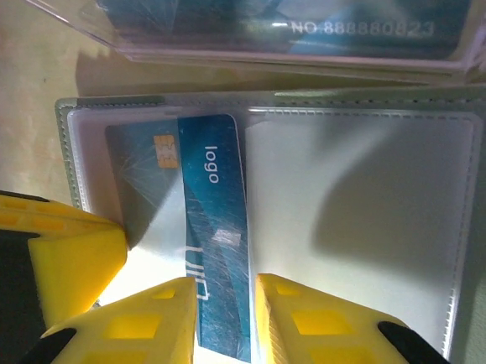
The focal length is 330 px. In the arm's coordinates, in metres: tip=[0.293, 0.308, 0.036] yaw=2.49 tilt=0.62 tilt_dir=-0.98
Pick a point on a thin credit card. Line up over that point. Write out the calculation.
Thin credit card: at (159, 156)
Going straight down, the gripper lands at: (248, 270)
Error right in the image ~ -0.032 m
Error up in the image ~ 0.034 m
Image right, in the arm's axes = (cos(yaw), sin(yaw)) = (cos(2.49), sin(2.49)) = (-0.795, 0.606)
Image up, in the arm's axes = (-sin(yaw), cos(yaw)) = (-0.606, -0.795)
Move = error right * image right + error up * image up = -0.032 * (-0.795, 0.606) + 0.034 * (-0.606, -0.795) = (0.005, -0.046) m
Target = tip + move = (0.293, 0.308) + (0.005, -0.046) = (0.298, 0.262) m
Distance to move = sqrt(0.005**2 + (-0.046)**2) = 0.046 m
Lined up already (within 0.02 m)? 0.046 >= 0.02, so no
